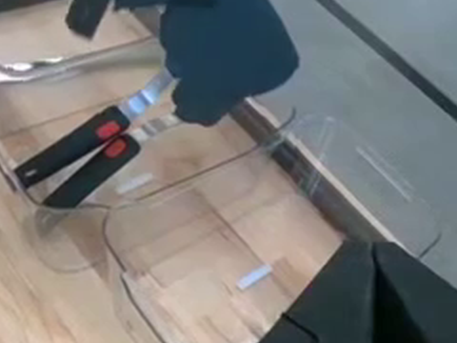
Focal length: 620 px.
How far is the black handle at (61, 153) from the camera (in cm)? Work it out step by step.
True size ≈ 10.8 cm
Endpoints: (19, 180), (122, 115)
Apparent size = √((122 - 19)² + (180 - 115)²) = 122 px
Depth = focal length · true size / apparent size = 620 · 10.8 / 122 = 54.9 cm
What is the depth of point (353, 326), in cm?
7.3
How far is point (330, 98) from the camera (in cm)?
215.7
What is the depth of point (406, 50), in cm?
247.0
